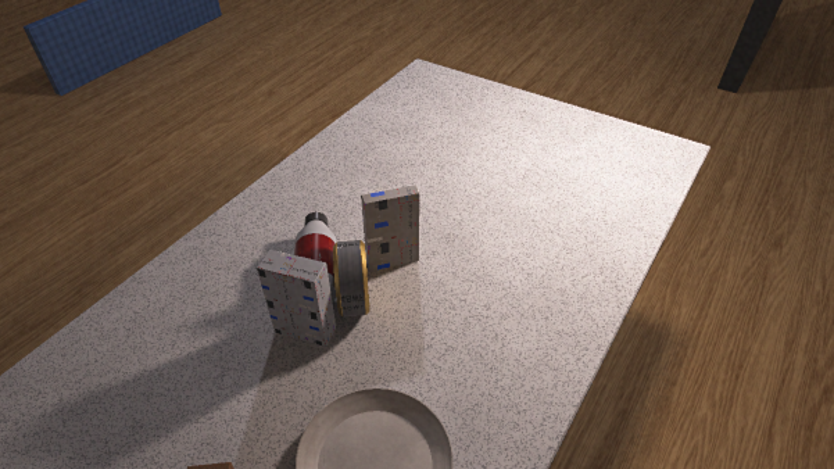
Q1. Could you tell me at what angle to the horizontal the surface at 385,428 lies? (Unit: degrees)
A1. around 0 deg

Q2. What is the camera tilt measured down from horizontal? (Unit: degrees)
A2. around 44 deg

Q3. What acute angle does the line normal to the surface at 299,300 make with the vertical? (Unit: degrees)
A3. around 90 deg

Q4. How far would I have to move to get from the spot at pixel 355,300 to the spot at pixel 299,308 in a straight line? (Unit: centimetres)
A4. around 6.1 cm

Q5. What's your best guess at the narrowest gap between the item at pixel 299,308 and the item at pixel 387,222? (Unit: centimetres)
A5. around 9.2 cm

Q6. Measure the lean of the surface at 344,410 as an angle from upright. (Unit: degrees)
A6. around 59 deg

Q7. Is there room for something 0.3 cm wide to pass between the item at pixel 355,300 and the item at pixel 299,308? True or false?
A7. true

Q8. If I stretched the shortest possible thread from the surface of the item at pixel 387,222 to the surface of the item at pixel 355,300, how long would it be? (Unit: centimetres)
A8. around 0.8 cm

